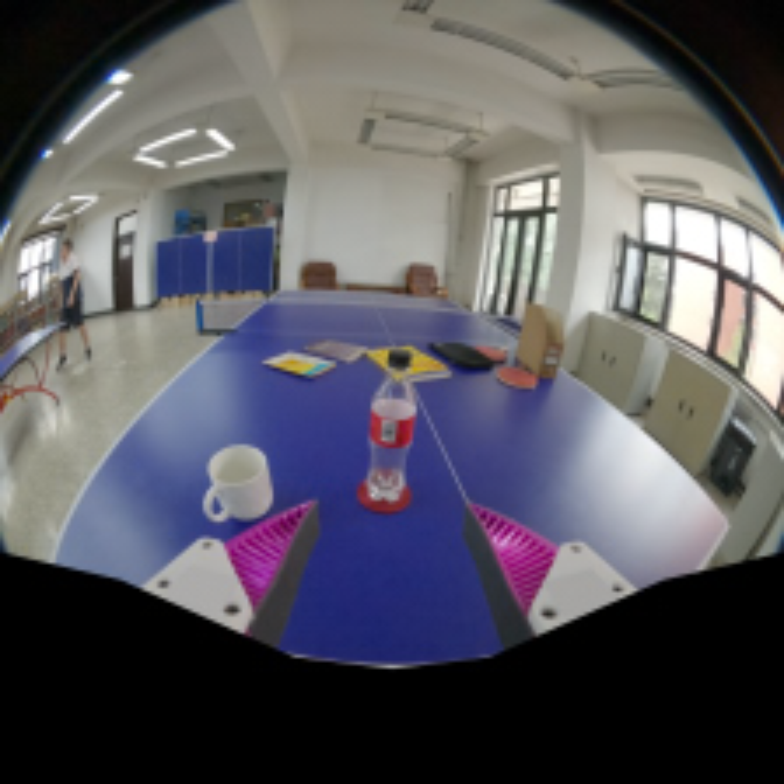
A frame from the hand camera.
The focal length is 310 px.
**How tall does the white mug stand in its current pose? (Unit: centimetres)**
9.1

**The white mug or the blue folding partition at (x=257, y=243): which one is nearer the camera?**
white mug

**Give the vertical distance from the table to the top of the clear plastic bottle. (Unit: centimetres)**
22.7

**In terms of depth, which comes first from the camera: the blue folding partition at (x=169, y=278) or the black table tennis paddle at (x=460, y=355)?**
black table tennis paddle

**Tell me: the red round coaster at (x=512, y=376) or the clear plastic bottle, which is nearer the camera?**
clear plastic bottle

